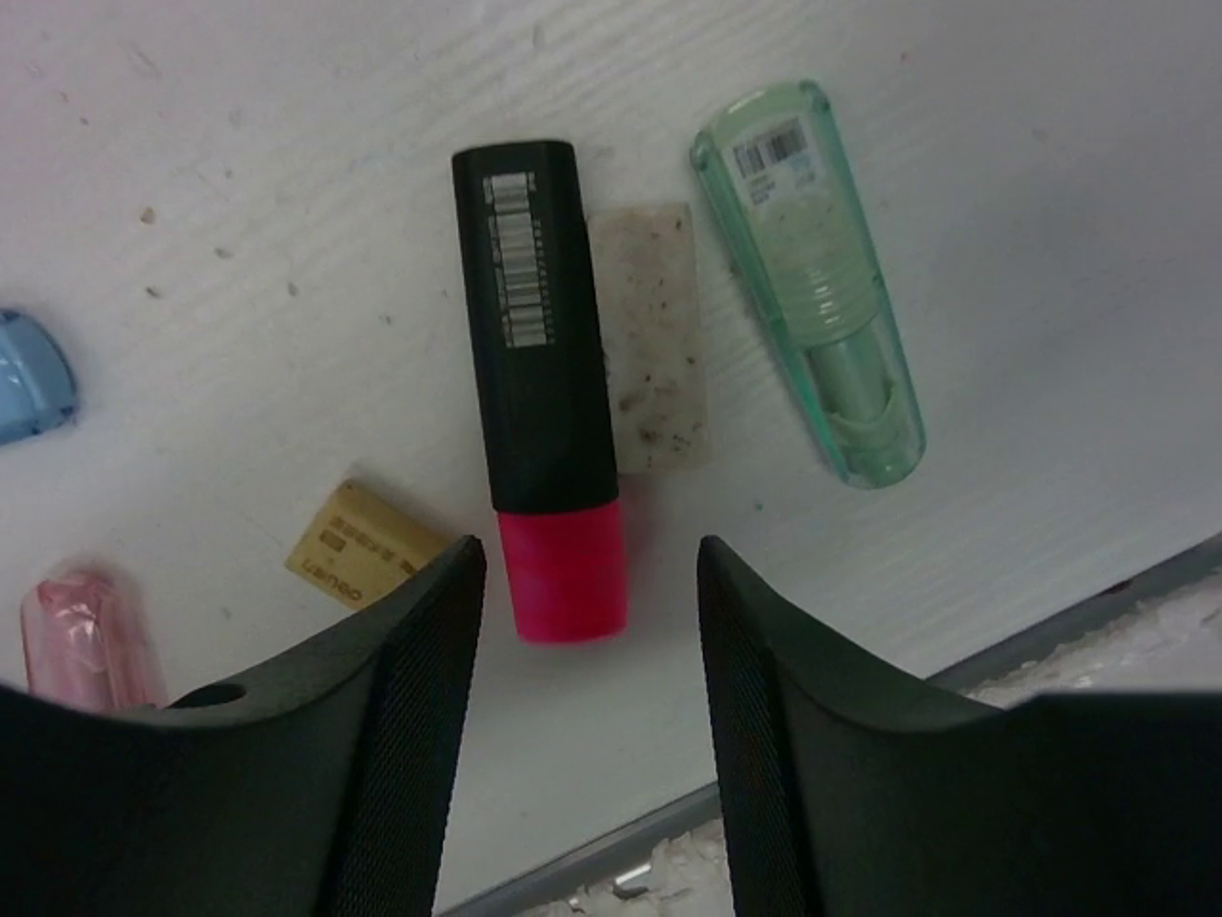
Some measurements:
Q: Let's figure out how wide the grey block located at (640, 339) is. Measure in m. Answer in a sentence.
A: The real width of the grey block located at (640, 339) is roughly 0.020 m.
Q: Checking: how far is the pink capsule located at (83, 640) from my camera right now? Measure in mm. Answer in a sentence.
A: Looking through the camera, the pink capsule located at (83, 640) is about 170 mm away.
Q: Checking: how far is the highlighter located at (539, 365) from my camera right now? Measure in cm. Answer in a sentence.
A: The distance from the camera to the highlighter located at (539, 365) is 14.8 cm.
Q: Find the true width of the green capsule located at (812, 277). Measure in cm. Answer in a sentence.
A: The true width of the green capsule located at (812, 277) is 2.6 cm.
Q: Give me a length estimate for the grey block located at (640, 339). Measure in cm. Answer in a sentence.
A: Tip to tip, the grey block located at (640, 339) measures about 5.4 cm.
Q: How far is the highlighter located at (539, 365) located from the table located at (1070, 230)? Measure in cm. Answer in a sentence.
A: Measured point to point, the highlighter located at (539, 365) and the table located at (1070, 230) are 11.4 cm apart.
